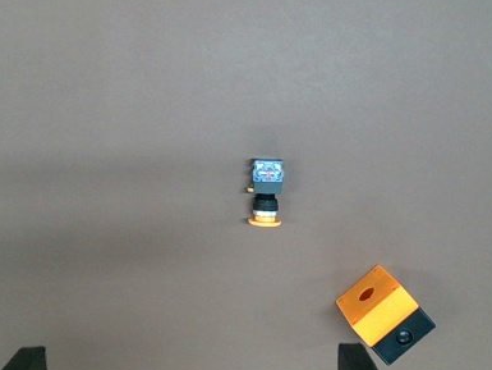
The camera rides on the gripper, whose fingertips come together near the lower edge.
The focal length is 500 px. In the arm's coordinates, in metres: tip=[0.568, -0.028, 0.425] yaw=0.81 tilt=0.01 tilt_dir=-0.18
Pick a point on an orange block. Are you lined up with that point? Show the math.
Orange block: pixel (377, 302)
Where the gripper would land: (211, 179)
Offset right in the picture ≈ 0.184 m
Offset up in the picture ≈ -0.131 m
Picture right, in the arm's axes = (cos(yaw), sin(yaw)) = (cos(0.81), sin(0.81)) = (0.689, 0.724)
Picture up, in the arm's axes = (-sin(yaw), cos(yaw)) = (-0.724, 0.689)
Move = offset right × picture right + offset up × picture up = 0.184 × (0.689, 0.724) + (-0.131) × (-0.724, 0.689) = (0.222, 0.043) m
Target = tip + move = (0.568, -0.028) + (0.222, 0.043) = (0.790, 0.015) m
Length of the move = √(0.222² + 0.043²) = 0.226 m
Lined up (within 0.02 m)? 0.226 ≥ 0.02, so no
